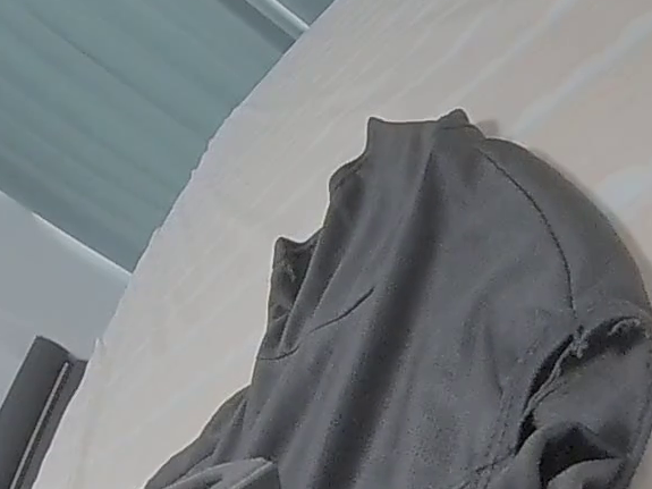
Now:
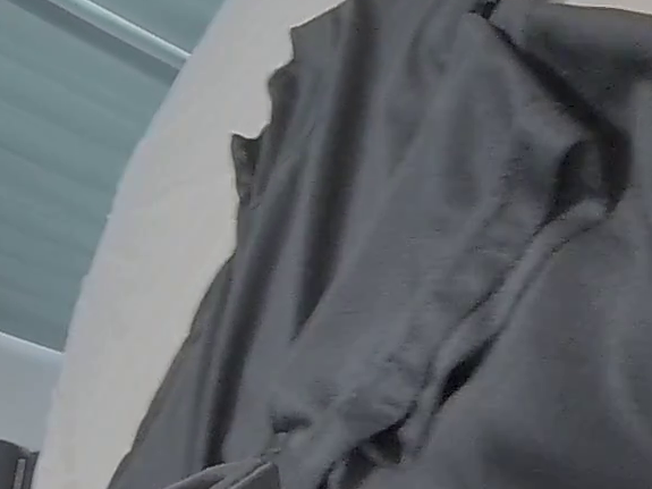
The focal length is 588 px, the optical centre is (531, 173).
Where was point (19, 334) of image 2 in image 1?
[90, 243]
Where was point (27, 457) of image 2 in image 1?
[72, 364]
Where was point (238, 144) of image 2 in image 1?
[284, 251]
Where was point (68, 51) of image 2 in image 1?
out of view
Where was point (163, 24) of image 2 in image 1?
out of view
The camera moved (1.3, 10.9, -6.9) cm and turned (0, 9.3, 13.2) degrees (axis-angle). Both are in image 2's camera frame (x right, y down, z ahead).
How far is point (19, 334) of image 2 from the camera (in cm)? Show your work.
Match in image 1: (90, 243)
Lens distortion: too large to triangulate
Depth ≈ 191.2 cm
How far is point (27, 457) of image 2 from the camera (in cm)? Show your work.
Match in image 1: (72, 364)
Lens distortion: too large to triangulate
Depth ≈ 163.8 cm
